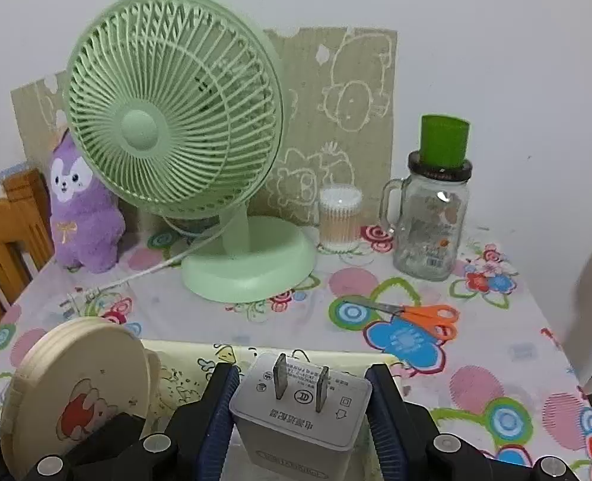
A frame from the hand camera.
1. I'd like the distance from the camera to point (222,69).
Close to 23.9 centimetres.
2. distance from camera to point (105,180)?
Depth: 32.3 centimetres.
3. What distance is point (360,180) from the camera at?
Depth: 51.8 centimetres.
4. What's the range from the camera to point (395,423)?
Point (395,423) sits about 8.1 centimetres away.
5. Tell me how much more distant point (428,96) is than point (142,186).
Roughly 14.6 centimetres farther from the camera.
